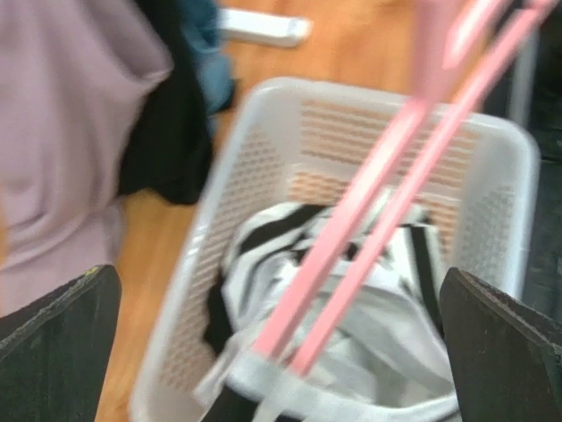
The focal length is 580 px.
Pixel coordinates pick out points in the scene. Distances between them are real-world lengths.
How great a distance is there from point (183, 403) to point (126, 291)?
0.155 m

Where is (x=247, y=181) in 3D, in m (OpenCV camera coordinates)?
(-0.031, -0.029, 0.555)

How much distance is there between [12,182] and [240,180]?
21.4cm

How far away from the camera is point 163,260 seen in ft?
1.990

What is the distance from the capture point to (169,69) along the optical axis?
16.57 inches

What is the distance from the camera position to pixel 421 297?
48.6 cm

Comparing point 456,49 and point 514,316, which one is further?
point 456,49

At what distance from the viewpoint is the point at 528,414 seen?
9.7cm

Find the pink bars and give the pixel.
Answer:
(436, 143)

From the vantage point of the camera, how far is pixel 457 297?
13.6 cm

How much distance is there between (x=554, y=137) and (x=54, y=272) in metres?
0.537

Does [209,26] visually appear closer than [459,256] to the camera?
Yes

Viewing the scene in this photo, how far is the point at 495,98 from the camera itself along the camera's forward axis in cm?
64.9

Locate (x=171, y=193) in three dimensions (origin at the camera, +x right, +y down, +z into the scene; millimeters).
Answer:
(-114, -18, 607)

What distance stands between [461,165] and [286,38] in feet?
0.866

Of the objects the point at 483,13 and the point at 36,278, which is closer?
the point at 483,13

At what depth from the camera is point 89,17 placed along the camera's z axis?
37.2 cm

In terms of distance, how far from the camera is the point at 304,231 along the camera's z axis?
54.7cm
